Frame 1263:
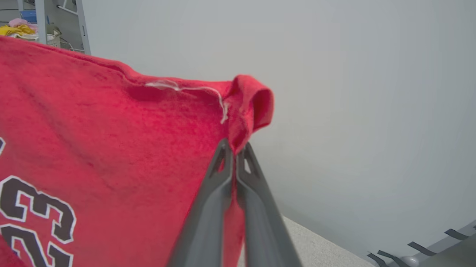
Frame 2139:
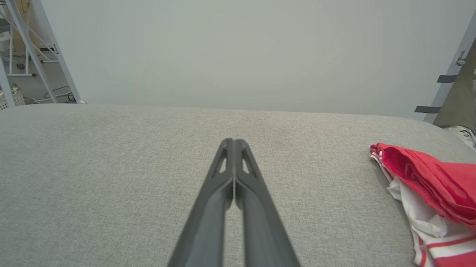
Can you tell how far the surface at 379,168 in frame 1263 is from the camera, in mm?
In camera coordinates, the surface at 379,168 in frame 1263 has a depth of 500 millimeters.

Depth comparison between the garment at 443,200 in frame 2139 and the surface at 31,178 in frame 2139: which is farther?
Seen from the camera, of the garment at 443,200 in frame 2139 and the surface at 31,178 in frame 2139 the further one is the surface at 31,178 in frame 2139.

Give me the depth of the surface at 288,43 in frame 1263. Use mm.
Seen from the camera, the surface at 288,43 in frame 1263 lies at a depth of 441 millimeters.

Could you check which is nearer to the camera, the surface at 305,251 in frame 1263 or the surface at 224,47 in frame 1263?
Measured from the camera, the closer of the surface at 305,251 in frame 1263 and the surface at 224,47 in frame 1263 is the surface at 305,251 in frame 1263.

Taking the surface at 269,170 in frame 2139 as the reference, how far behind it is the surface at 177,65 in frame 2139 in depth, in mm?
Measured from the camera, the surface at 177,65 in frame 2139 sits behind the surface at 269,170 in frame 2139 by 359 millimeters.

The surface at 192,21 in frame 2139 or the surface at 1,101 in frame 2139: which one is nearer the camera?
Of the surface at 1,101 in frame 2139 and the surface at 192,21 in frame 2139, the one nearer the lens is the surface at 192,21 in frame 2139.

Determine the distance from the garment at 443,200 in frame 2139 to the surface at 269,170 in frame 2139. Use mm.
The distance from the garment at 443,200 in frame 2139 to the surface at 269,170 in frame 2139 is 179 millimeters.

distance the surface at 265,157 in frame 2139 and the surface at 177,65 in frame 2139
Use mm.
Straight-line distance, the surface at 265,157 in frame 2139 to the surface at 177,65 in frame 2139: 477 millimeters.

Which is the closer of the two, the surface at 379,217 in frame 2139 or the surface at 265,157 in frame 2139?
Of the surface at 379,217 in frame 2139 and the surface at 265,157 in frame 2139, nearest the camera position is the surface at 379,217 in frame 2139.

